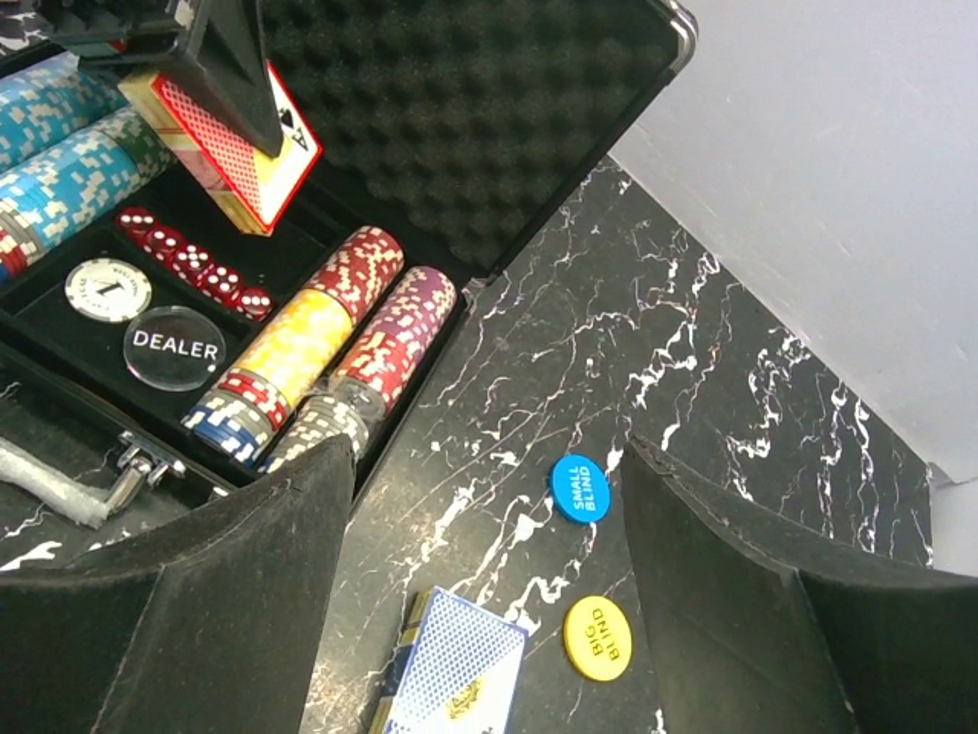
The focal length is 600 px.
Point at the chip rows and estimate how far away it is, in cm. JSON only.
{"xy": [329, 344], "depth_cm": 33.9}
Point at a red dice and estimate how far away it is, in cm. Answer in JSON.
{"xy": [191, 265], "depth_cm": 33.4}
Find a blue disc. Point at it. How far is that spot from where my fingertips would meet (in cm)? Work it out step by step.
Where the fingertips would meet: at (483, 452), depth: about 14.9 cm
Blue disc: at (579, 487), depth: about 42.9 cm
Ahead = object depth - fingertip depth = 42.9 - 14.9 = 28.0 cm
Right of the fingertips: about 6.6 cm
Down from the fingertips: about 6.2 cm
Distance = sqrt(ahead^2 + right^2 + down^2) = sqrt(28.0^2 + 6.6^2 + 6.2^2) = 29.4 cm
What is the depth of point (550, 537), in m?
0.405
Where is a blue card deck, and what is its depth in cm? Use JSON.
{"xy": [451, 665], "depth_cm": 31.2}
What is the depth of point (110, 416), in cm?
27.2
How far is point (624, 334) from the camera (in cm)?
54.5
